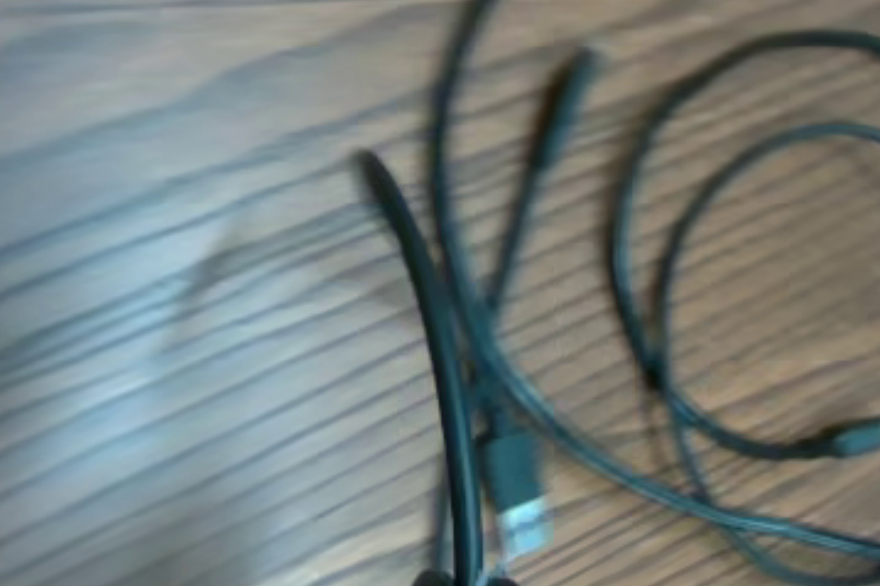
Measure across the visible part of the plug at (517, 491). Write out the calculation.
Physical size ≈ 3.1 cm
Endpoints: (503, 430), (532, 550)
Size in the image = sqrt((532 - 503)^2 + (550 - 430)^2) = 123 px
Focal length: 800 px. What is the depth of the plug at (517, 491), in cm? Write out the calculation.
Distance = focal length * physical size / size in the image = 800 * 3.1 / 123 = 20.2 cm
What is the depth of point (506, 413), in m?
0.197
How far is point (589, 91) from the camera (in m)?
0.226
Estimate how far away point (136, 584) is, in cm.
15.4
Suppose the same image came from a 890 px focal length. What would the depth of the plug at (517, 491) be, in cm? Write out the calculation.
Distance = focal length * physical size / size in the image = 890 * 3.1 / 123 = 22.4 cm
